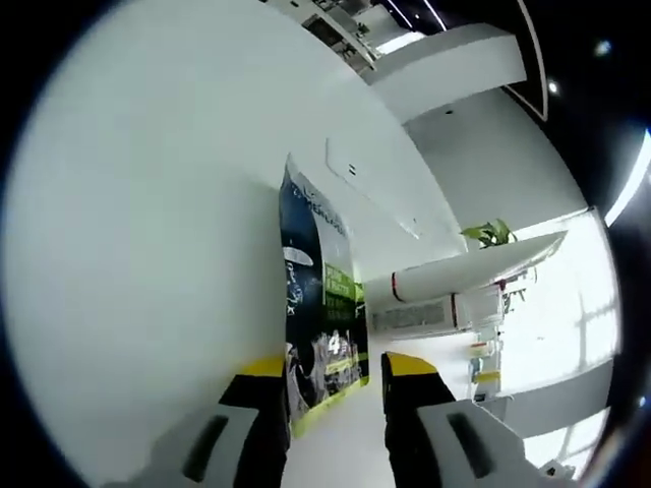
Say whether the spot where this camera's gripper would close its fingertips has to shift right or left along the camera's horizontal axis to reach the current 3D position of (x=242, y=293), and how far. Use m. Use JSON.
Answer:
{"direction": "left", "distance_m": 0.049}

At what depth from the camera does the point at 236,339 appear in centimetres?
10.2

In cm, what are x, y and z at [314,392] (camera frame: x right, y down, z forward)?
(-1.1, 7.6, 10.4)

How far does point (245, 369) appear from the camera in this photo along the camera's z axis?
86 mm

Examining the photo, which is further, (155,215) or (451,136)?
(451,136)

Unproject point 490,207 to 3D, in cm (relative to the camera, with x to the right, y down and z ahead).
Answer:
(174.6, -55.8, 189.8)

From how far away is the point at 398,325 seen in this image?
169 millimetres

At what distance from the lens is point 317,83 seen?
0.872 feet

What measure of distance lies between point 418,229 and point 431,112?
130.23 inches

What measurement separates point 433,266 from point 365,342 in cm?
8.3

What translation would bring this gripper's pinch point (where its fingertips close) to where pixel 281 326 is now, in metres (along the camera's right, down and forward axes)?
(-0.031, -0.008, 0.001)

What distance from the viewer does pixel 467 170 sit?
2.122 meters

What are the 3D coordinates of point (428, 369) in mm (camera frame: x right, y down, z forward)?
(45, 54, 86)

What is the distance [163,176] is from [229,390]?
11.4 cm

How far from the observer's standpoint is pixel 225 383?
88 mm

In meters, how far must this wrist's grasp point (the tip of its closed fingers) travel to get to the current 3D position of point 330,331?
0.006

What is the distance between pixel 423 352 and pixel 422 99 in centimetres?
261.7

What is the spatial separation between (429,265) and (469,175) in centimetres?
268.4

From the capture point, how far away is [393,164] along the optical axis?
16.44 inches

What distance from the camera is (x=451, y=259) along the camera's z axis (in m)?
0.149

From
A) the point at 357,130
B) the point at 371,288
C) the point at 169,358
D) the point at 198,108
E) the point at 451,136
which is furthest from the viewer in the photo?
the point at 451,136

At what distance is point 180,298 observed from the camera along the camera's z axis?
0.084m

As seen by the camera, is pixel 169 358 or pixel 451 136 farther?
pixel 451 136

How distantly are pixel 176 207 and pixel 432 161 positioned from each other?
9.860 ft

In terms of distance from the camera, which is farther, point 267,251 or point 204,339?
point 267,251

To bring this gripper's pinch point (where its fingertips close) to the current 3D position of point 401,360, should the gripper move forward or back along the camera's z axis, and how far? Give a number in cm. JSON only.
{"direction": "back", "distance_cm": 2.5}

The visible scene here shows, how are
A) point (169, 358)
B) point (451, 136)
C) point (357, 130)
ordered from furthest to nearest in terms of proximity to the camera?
1. point (451, 136)
2. point (357, 130)
3. point (169, 358)
